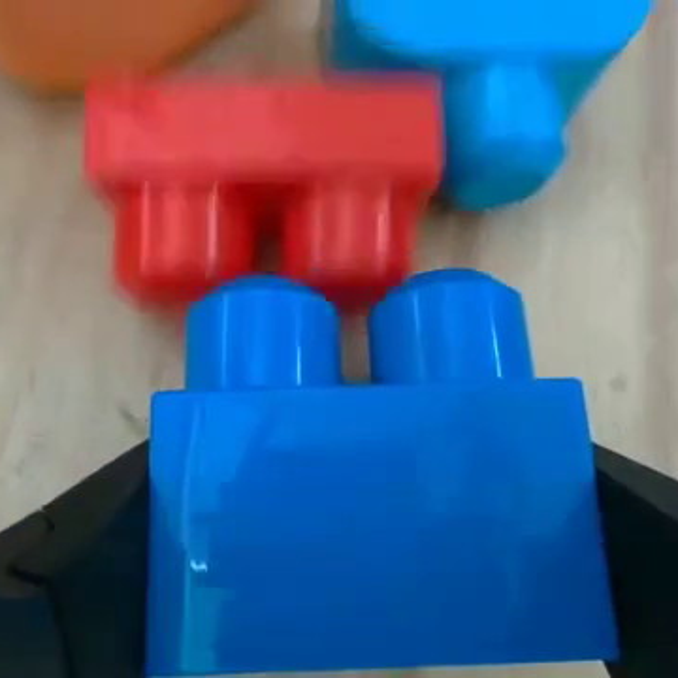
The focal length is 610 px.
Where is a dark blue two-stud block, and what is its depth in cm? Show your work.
Position in the image: (373, 518)
Endpoints: (152, 479), (592, 463)
Size in pixels = √((592 − 152)² + (479 − 463)²) = 440 px
Actual size ≈ 6.3 cm
Distance from the camera = focal length × actual size ÷ size in pixels = 610 × 6.3 ÷ 440 = 8.7 cm
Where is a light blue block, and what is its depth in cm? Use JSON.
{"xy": [484, 76], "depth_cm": 11.7}
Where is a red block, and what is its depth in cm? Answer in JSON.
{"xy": [257, 179], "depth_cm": 11.3}
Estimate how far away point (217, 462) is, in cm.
8.8
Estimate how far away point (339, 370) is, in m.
0.104
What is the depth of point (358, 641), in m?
0.081
